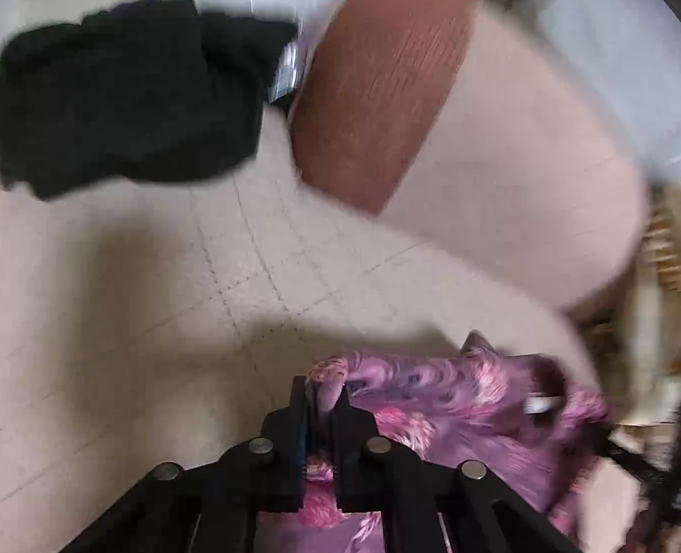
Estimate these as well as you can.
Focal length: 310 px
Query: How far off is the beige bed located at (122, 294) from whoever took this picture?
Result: Approximately 12.7 centimeters.
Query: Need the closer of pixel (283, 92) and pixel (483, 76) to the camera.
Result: It's pixel (483, 76).
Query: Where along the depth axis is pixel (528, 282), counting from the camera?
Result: 27.0 centimeters.
